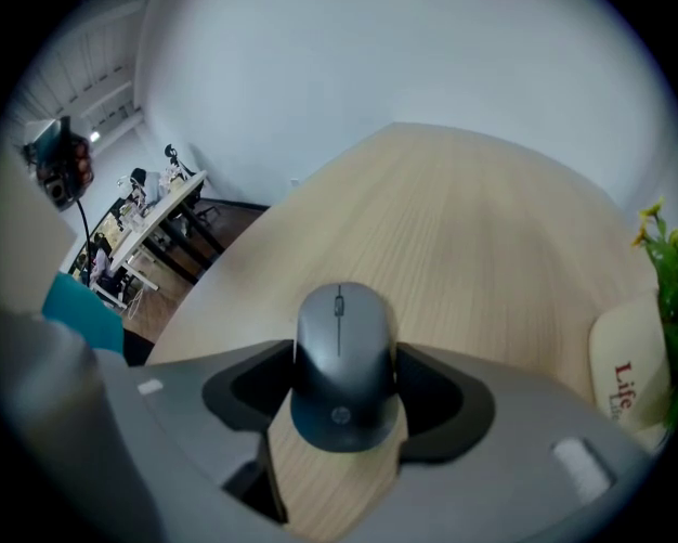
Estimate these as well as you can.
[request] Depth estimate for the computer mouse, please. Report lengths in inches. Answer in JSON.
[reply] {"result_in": 3.1}
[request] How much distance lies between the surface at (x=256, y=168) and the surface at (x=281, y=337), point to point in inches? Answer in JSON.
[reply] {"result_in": 63.9}
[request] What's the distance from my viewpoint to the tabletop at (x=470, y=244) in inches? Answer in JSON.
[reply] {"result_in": 5.2}
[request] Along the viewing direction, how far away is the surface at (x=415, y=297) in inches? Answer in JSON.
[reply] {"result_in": 4.7}
